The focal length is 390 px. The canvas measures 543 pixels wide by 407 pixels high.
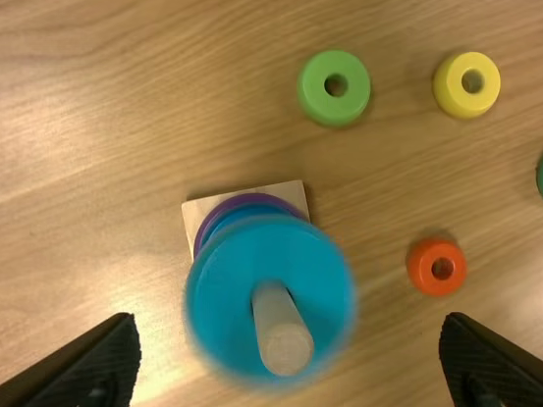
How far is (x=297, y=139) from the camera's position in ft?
0.930

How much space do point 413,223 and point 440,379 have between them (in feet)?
0.416

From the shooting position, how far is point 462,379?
82 millimetres

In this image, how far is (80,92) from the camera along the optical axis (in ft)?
0.878

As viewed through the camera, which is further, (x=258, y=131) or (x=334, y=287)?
(x=258, y=131)

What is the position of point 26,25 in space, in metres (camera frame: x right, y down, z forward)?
(-0.166, -0.120, 0.263)

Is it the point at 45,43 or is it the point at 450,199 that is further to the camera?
the point at 450,199

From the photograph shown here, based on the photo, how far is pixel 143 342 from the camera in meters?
0.274

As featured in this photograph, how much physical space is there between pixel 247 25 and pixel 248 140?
0.083 m

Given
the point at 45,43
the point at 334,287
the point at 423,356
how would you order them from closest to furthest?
the point at 334,287 → the point at 45,43 → the point at 423,356

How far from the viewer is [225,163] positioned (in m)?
0.278

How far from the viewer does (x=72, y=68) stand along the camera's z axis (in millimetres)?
267

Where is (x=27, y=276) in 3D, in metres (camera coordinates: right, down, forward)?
(-0.167, 0.050, 0.266)

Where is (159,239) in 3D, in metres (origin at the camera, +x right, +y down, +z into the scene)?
(-0.079, 0.026, 0.275)

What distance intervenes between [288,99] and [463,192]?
156 mm

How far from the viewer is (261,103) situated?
280mm

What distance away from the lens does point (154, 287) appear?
275 millimetres

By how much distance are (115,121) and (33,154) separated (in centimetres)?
5.9

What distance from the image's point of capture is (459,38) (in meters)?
0.295

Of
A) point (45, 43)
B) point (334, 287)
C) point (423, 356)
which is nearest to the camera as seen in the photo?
point (334, 287)

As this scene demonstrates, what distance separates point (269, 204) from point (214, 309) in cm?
9.8

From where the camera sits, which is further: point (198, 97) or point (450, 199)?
point (450, 199)

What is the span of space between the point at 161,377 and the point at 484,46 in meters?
0.352
